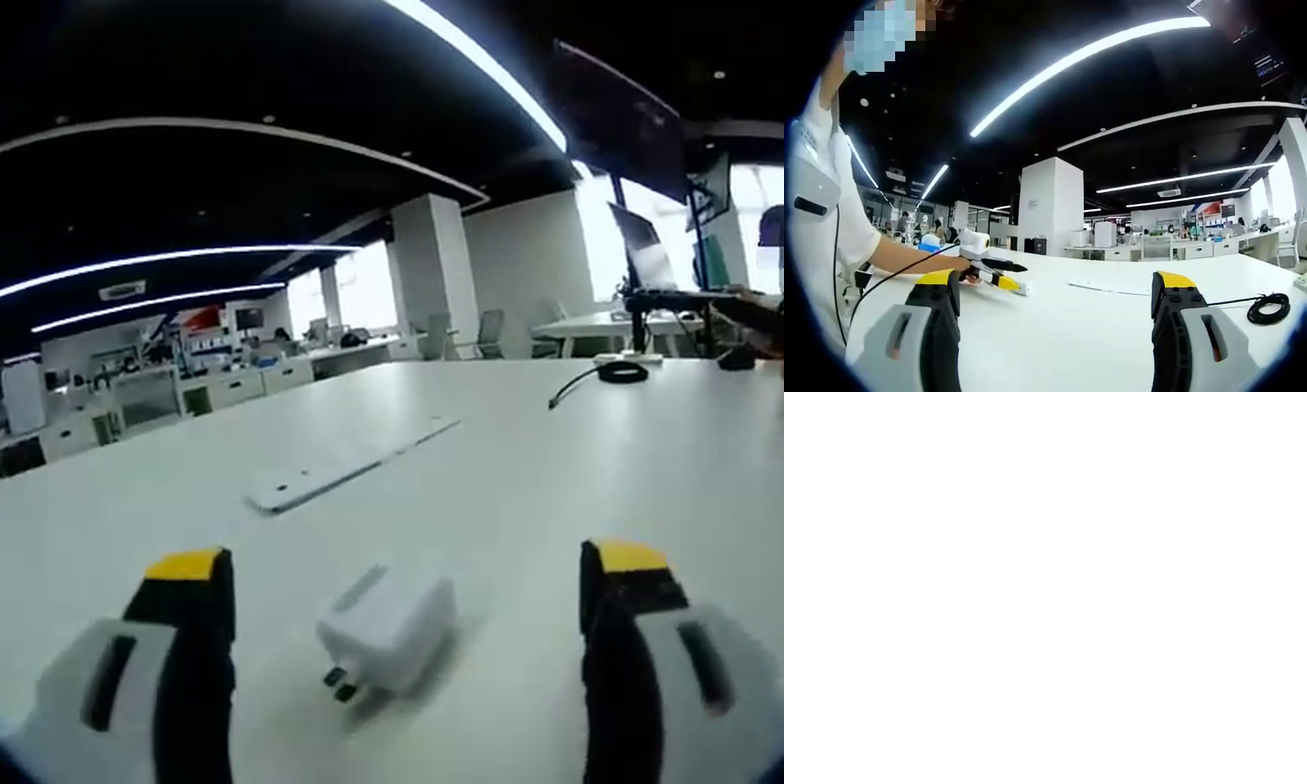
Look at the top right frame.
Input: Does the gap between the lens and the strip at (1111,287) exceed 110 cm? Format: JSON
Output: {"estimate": false}
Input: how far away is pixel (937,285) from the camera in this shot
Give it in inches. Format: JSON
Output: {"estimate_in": 3.0}
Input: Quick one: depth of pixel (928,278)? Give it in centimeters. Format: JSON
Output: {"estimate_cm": 8.0}
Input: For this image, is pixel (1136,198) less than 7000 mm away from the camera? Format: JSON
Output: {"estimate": true}
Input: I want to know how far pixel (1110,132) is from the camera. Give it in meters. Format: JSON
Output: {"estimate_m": 2.784}
